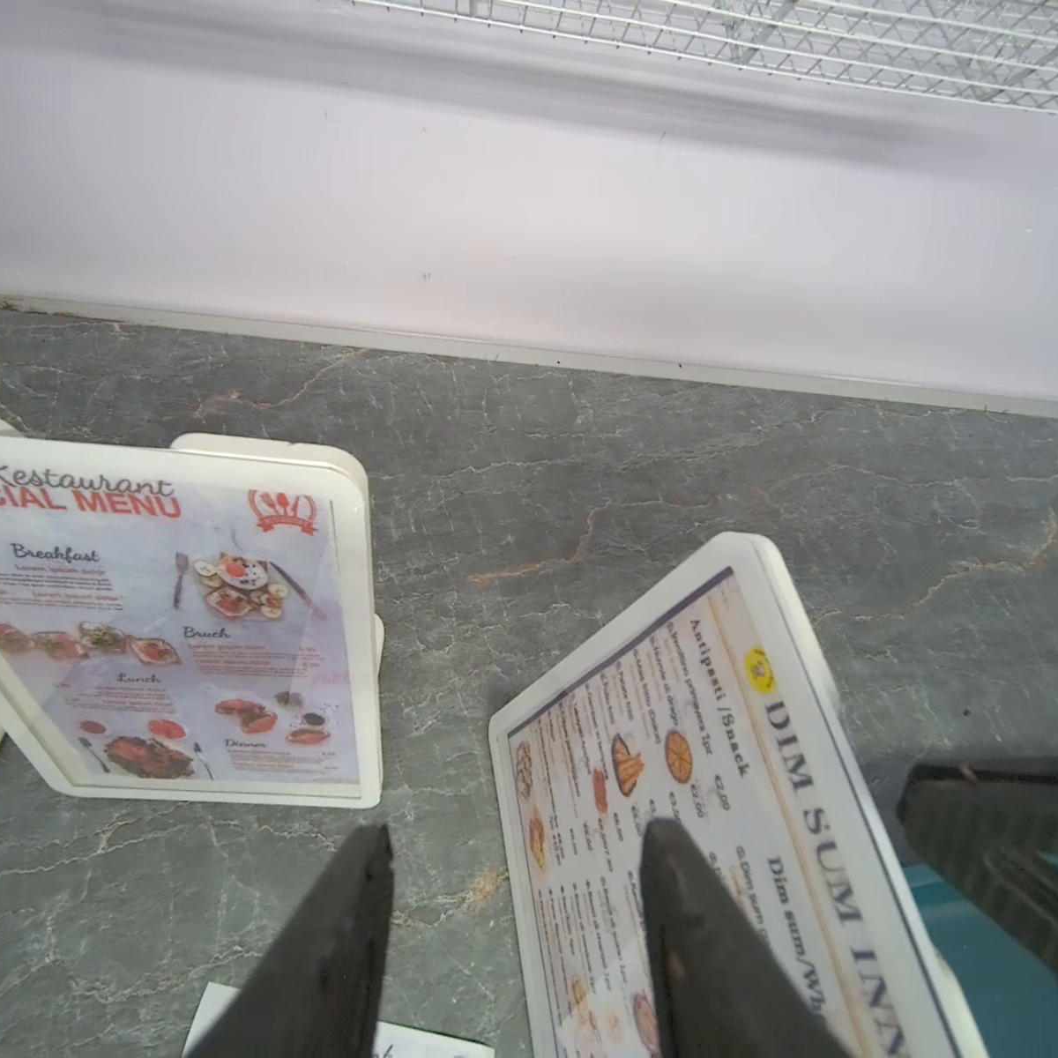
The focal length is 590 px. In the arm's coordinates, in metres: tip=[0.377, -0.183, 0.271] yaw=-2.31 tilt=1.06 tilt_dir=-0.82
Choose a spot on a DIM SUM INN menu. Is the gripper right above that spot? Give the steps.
DIM SUM INN menu: pixel (681, 721)
Going straight down, the gripper lands at: (433, 915)
Gap right in the picture ≈ 0.066 m
Gap up in the picture ≈ 0.043 m
Picture right, in the arm's axes = (cos(yaw), sin(yaw)) = (cos(-2.31), sin(-2.31)) = (-0.674, -0.739)
Picture up, in the arm's axes = (-sin(yaw), cos(yaw)) = (0.739, -0.674)
Move = gap right × picture right + gap up × picture up = 0.066 × (-0.674, -0.739) + 0.043 × (0.739, -0.674) = (-0.013, -0.078) m
New position = tip + move = (0.377, -0.183) + (-0.013, -0.078) = (0.364, -0.261) m
Length of the move = √((-0.013)² + (-0.078)²) = 0.079 m
Lined up (within 0.02 m)? 0.079 ≥ 0.02, so no
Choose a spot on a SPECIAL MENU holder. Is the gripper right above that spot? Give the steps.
SPECIAL MENU holder: pixel (140, 592)
Going straight down, the gripper lands at: (433, 915)
Gap right in the picture ≈ -0.118 m
Gap up in the picture ≈ 0.088 m
Picture right, in the arm's axes = (cos(yaw), sin(yaw)) = (cos(-2.31), sin(-2.31)) = (-0.674, -0.739)
Picture up, in the arm's axes = (-sin(yaw), cos(yaw)) = (0.739, -0.674)
Move = gap right × picture right + gap up × picture up = -0.118 × (-0.674, -0.739) + 0.088 × (0.739, -0.674) = (0.145, 0.028) m
New position = tip + move = (0.377, -0.183) + (0.145, 0.028) = (0.522, -0.155) m
Length of the move = √(0.145² + 0.028²) = 0.148 m
Lined up (within 0.02 m)? 0.148 ≥ 0.02, so no
